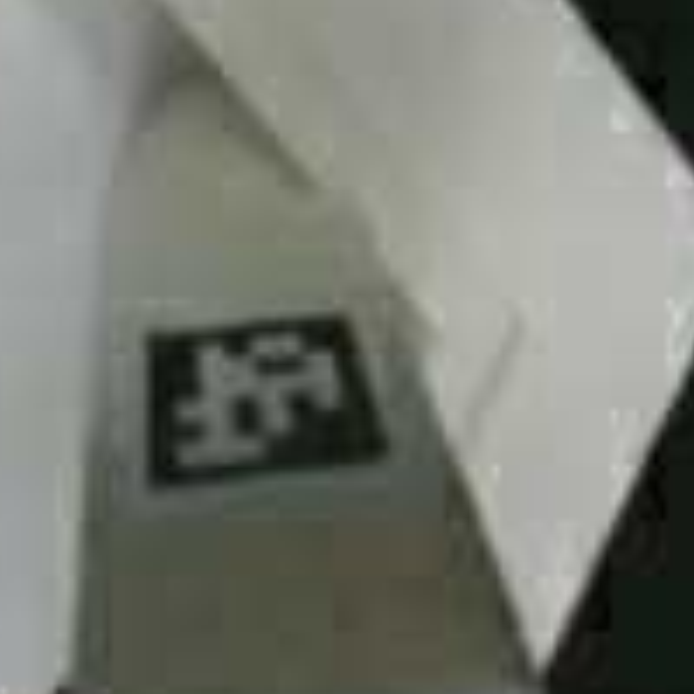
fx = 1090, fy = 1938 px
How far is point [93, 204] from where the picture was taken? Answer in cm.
15.1 cm
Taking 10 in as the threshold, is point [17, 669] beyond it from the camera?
no
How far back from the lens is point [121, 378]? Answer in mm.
88 mm
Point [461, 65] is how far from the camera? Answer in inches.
5.1 in
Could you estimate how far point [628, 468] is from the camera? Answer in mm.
148 mm
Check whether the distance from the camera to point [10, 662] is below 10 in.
yes
